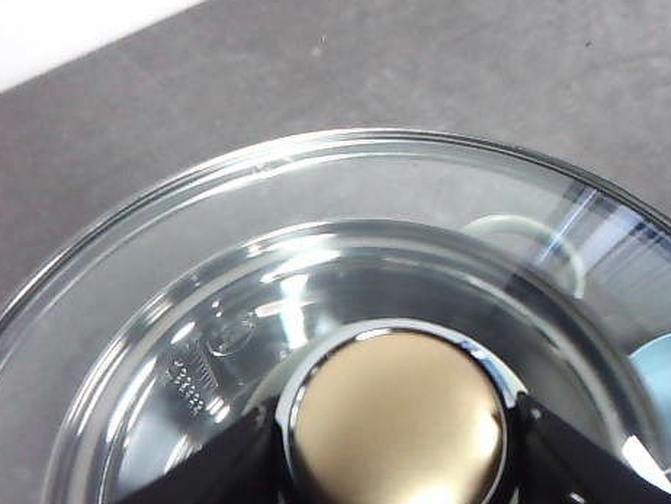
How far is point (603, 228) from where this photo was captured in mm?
203

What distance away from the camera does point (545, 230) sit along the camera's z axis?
8.28 inches

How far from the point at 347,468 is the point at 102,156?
0.497 m

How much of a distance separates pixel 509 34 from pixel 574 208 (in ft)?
1.524

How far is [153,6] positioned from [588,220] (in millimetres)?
563

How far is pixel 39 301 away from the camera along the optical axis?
7.34 inches

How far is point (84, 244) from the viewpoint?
193 millimetres

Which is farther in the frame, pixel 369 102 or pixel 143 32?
pixel 143 32

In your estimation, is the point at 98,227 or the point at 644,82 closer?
the point at 98,227

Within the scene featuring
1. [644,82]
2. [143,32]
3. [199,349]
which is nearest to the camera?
[199,349]

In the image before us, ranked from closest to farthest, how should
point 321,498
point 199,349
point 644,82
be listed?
point 321,498, point 199,349, point 644,82

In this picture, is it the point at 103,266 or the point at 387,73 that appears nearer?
the point at 103,266

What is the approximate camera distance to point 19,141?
1.876ft

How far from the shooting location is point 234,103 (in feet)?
1.906

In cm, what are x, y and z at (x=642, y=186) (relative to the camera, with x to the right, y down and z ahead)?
(24.1, -5.2, 50.3)

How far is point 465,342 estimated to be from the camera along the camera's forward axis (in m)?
0.117

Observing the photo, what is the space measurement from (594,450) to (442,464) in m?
0.024

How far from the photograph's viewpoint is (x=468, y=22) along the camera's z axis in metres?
0.634

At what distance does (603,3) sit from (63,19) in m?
0.502

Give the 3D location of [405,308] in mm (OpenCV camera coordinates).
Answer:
(22, 17, 201)

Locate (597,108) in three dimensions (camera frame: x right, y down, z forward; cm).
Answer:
(22.5, -12.4, 55.6)

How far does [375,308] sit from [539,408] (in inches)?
3.51

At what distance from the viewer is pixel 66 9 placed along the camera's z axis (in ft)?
1.997
